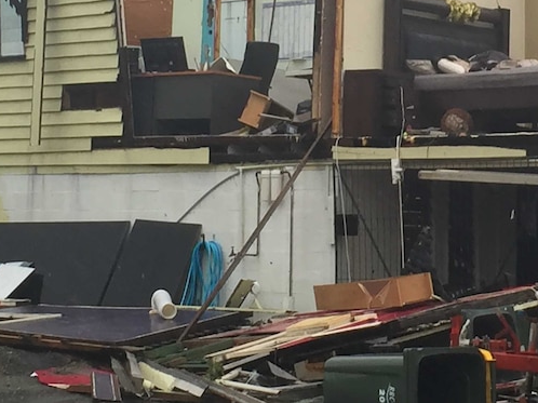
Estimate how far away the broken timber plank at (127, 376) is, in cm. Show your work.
Endpoints: (111, 357), (141, 396)
Actual size ≈ 45.7 cm
Apparent size = √((141 - 111)² + (396 - 357)²) = 49 px
Focal length ≈ 1330 px
Depth = focal length · actual size / apparent size = 1330 · 45.7 / 49 = 1240.4 cm
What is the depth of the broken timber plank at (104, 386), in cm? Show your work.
Endpoints: (104, 371), (104, 401)
Actual size ≈ 26.7 cm
Apparent size = 401 - 371 = 30 px
Depth = focal length · actual size / apparent size = 1330 · 26.7 / 30 = 1183.7 cm
